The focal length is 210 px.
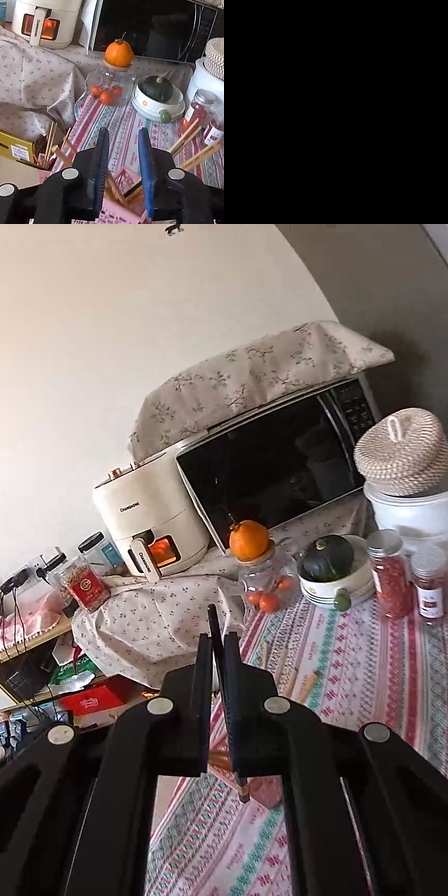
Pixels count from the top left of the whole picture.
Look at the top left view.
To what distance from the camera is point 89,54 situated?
71.3 centimetres

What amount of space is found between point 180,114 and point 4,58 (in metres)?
0.594

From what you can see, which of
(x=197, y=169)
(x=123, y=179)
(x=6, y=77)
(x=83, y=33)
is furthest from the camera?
(x=83, y=33)

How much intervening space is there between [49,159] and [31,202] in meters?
0.671

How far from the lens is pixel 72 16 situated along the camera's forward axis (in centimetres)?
66.5

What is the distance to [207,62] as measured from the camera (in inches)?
22.04

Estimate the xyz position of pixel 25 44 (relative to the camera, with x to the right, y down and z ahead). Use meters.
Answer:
(-0.295, -0.218, 0.635)

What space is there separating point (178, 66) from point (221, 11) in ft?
1.336

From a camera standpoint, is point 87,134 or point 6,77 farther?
point 6,77

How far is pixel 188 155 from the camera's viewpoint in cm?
53.8

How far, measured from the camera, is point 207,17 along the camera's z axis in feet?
2.203

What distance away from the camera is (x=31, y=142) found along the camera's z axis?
0.691 metres

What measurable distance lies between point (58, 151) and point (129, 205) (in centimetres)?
17.0

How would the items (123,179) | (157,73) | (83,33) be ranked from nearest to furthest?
(123,179) < (83,33) < (157,73)

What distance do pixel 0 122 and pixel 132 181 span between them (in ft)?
2.023

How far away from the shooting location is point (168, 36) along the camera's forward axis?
2.296ft

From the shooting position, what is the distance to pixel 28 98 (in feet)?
2.306

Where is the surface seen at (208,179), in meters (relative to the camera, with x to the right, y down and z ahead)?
(0.240, 0.179, 0.474)

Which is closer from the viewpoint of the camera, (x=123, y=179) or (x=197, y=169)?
(x=123, y=179)

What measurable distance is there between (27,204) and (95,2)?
648mm

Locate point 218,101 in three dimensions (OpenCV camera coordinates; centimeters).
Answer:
(31.4, -2.5, 56.0)

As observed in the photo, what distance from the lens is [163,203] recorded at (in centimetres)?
7.0

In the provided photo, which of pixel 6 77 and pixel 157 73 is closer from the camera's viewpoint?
pixel 6 77
